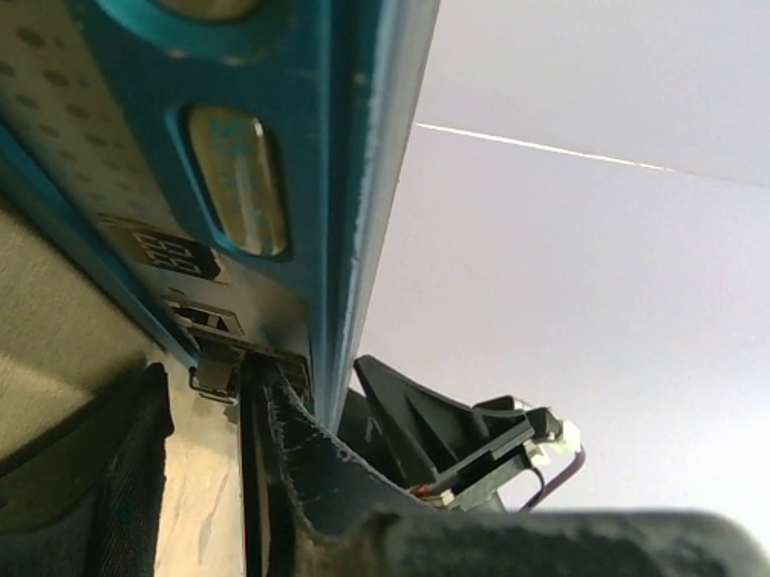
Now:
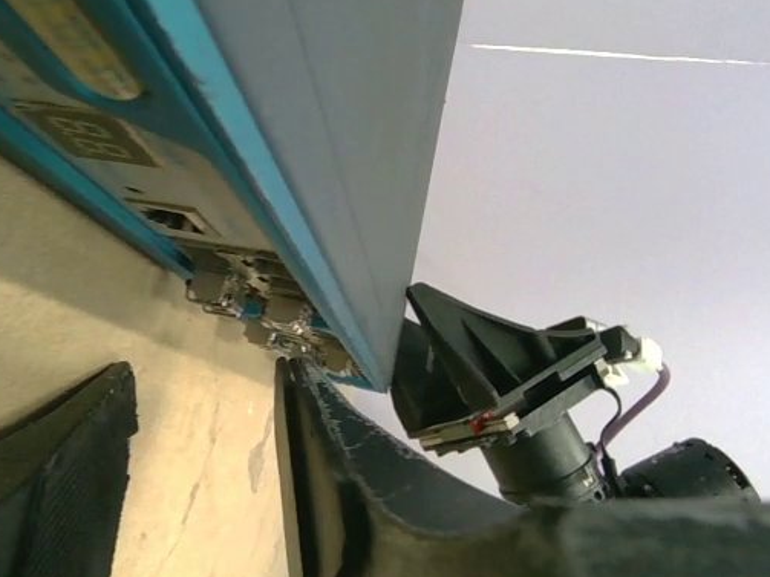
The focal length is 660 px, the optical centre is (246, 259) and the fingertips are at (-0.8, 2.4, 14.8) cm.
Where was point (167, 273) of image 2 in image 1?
[166, 358]
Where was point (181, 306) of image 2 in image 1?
[171, 385]
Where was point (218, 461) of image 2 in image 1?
[177, 536]
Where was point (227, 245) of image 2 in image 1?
[246, 342]
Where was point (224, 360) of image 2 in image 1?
[195, 434]
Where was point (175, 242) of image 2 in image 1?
[190, 332]
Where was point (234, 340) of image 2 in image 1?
[206, 414]
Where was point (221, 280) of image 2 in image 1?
[227, 370]
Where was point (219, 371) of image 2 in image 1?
[190, 445]
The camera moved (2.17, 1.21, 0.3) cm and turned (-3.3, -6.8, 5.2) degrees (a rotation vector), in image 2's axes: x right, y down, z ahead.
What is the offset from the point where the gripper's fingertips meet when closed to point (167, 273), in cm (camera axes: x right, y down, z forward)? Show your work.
In image 1: (166, 358)
Lens distortion: small
Without the rotation = (166, 358) rotated by (3.3, 6.8, -5.2) degrees = (252, 322)
Disparity in x = 252 - 167 = 85 px
Pixels from centre = 252 - 246 = 6 px
Depth = (focal length · move right - pixels from centre · move ahead) / disparity = (660 · 2.17 - 6 · 0.3) / 85 = (1432.2 - 1.8) / 85 = 1430.4 / 85 = 16.8 cm
Right of the camera = (x - centre x) · depth / focal length = (167 - 246) · 16.8 / 660 = -2.0 cm
Down from the camera = (y - centre y) · depth / focal length = (273 - 259) · 16.8 / 660 = 0.4 cm
Offset = (right, down, depth) - fingertips = (-2.0, 0.4, 16.8) - (-0.8, 2.4, 14.8) = (-1.2, -2.0, 2.0) cm
Between the fingers? no
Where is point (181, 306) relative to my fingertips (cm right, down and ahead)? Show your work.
In image 1: (171, 385)
Lens distortion: small
Without the rotation = (171, 385) rotated by (3.3, 6.8, -5.2) degrees = (260, 348)
Disparity in x = 260 - 181 = 79 px
Pixels from centre = 260 - 246 = 14 px
Depth = (focal length · move right - pixels from centre · move ahead) / disparity = (660 · 2.17 - 14 · 0.3) / 79 = (1432.2 - 4.2) / 79 = 1428 / 79 = 18.1 cm
Right of the camera = (x - centre x) · depth / focal length = (181 - 246) · 18.1 / 660 = -1.8 cm
Down from the camera = (y - centre y) · depth / focal length = (306 - 259) · 18.1 / 660 = 1.3 cm
Offset = (right, down, depth) - fingertips = (-1.8, 1.3, 18.1) - (-0.8, 2.4, 14.8) = (-1.0, -1.1, 3.3) cm
Between the fingers? no
